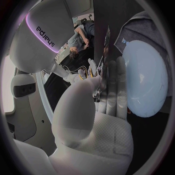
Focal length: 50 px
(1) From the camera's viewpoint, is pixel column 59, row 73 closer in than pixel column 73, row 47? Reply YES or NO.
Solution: YES.
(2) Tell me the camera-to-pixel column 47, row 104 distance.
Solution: 1.37 meters.
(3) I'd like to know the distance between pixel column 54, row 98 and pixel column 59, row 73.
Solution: 1.40 meters.
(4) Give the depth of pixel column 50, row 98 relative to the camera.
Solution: 1.48 meters.
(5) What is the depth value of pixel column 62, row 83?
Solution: 1.44 meters.
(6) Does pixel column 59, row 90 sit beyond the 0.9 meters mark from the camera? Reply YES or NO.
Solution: YES.
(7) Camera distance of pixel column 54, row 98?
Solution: 1.44 meters.
